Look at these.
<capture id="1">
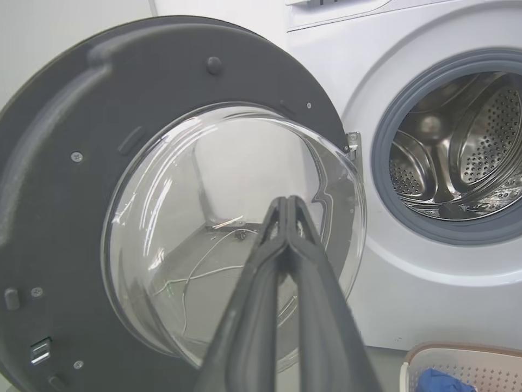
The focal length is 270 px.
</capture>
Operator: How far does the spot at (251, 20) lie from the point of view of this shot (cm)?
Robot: 46.3 cm
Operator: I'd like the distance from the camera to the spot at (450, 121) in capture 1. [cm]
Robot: 69.8 cm
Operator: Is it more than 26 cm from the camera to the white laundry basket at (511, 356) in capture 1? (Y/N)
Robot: Y
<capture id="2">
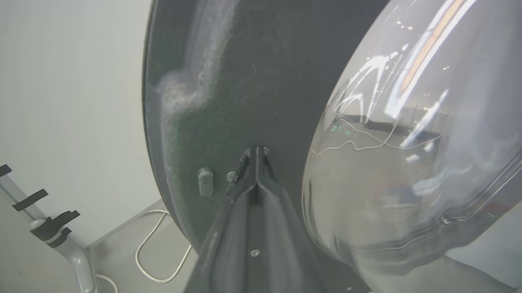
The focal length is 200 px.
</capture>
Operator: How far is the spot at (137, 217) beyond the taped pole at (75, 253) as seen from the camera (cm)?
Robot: 25.6 cm
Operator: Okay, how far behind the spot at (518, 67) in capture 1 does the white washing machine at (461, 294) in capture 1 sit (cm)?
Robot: 15.0 cm
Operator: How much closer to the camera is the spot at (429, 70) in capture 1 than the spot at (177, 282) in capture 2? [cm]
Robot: 19.4 cm
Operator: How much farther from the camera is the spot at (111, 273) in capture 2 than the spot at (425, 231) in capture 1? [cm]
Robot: 13.8 cm
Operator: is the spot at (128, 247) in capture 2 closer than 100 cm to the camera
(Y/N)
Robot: Y
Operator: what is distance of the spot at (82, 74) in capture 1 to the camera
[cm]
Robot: 21.5 cm
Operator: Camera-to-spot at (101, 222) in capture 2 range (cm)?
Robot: 68.4 cm
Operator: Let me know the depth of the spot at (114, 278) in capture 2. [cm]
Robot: 61.4 cm
